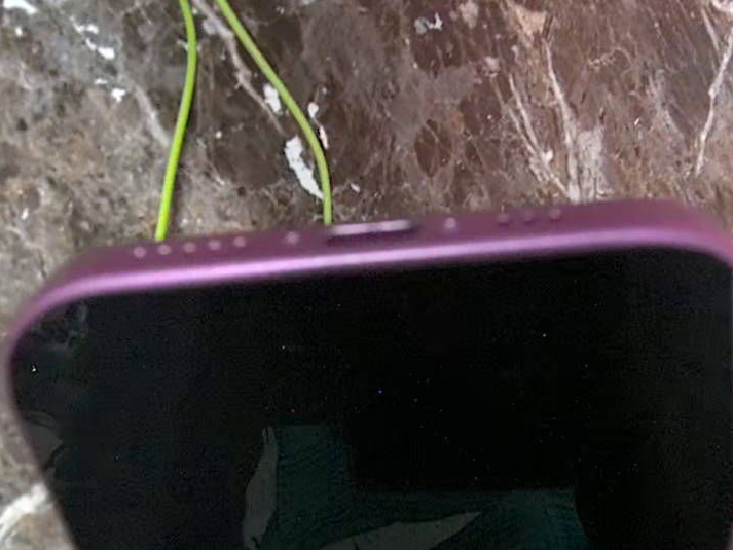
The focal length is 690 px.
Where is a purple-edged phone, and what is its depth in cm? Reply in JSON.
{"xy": [504, 367], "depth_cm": 6.2}
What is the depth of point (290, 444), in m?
0.067
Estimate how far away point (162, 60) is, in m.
0.207
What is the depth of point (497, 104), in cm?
26.2
